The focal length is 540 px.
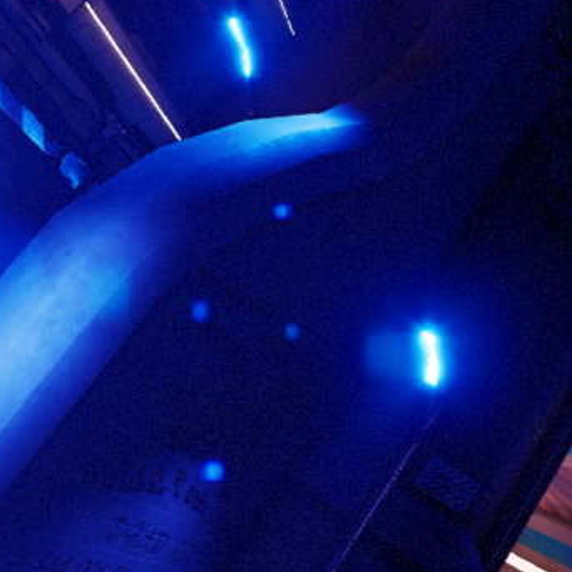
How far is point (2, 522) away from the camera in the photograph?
546cm

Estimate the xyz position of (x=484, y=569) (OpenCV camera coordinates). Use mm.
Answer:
(3920, 5677, 10553)

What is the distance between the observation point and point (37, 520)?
582 centimetres

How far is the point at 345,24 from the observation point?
49.3 feet

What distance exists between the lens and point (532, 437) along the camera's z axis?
10.3 m

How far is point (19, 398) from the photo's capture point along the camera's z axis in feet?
15.8

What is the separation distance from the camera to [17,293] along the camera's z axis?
522cm

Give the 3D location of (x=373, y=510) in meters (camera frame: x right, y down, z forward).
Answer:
(1.35, 3.53, 8.22)

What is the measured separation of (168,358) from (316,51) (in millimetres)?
11193

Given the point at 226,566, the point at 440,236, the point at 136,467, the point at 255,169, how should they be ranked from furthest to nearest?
the point at 440,236 → the point at 226,566 → the point at 136,467 → the point at 255,169

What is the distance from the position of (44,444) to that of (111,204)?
2.68 m

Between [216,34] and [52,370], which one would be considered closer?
[52,370]

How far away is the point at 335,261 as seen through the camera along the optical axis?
8592 millimetres

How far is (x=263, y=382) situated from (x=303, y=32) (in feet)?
37.0

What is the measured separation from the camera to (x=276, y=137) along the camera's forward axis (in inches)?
262

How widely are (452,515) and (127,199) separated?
7.37 meters

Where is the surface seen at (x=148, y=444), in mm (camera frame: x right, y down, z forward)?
(-1818, 2085, 6771)

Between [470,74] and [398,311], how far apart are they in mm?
4419

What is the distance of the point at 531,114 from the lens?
12.4 metres

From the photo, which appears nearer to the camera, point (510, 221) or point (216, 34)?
point (510, 221)

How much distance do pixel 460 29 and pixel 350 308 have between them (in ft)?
16.5

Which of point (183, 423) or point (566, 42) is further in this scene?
point (566, 42)

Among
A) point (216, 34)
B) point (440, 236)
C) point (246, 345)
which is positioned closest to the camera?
point (246, 345)
